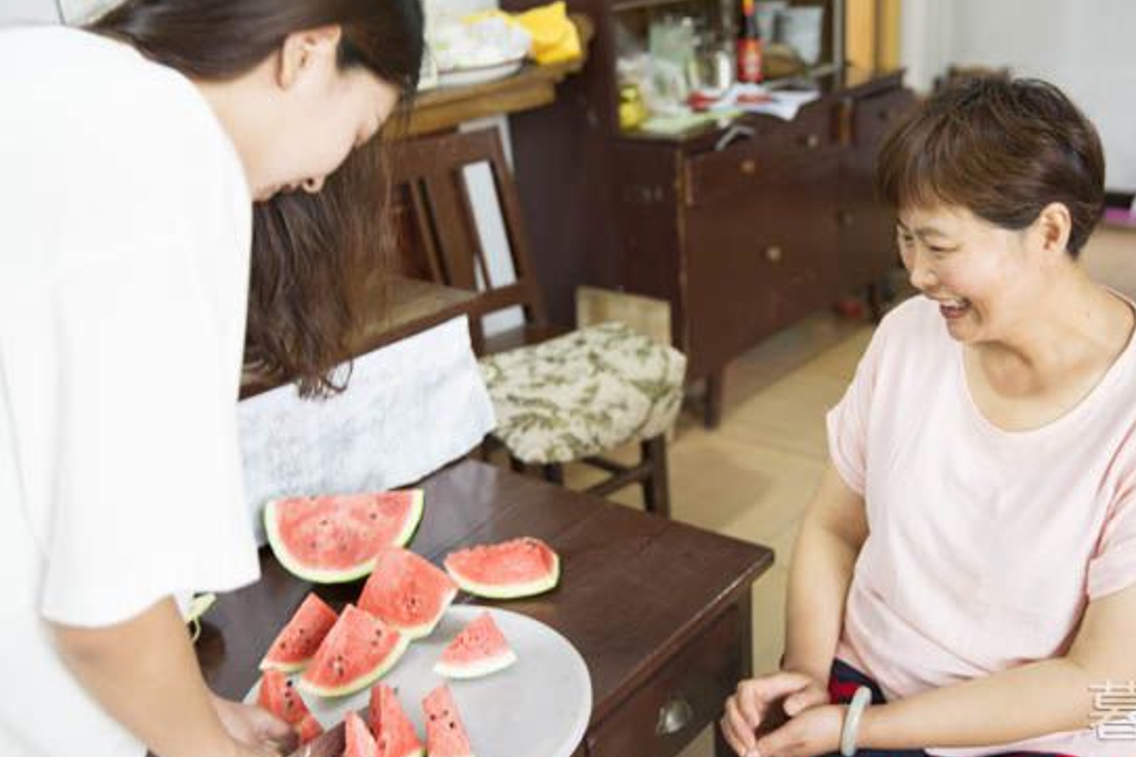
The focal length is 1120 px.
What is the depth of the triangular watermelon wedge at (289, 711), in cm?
113.1
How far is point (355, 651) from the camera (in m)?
1.202
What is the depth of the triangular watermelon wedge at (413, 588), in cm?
130.4
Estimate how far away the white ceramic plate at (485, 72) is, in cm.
284.0
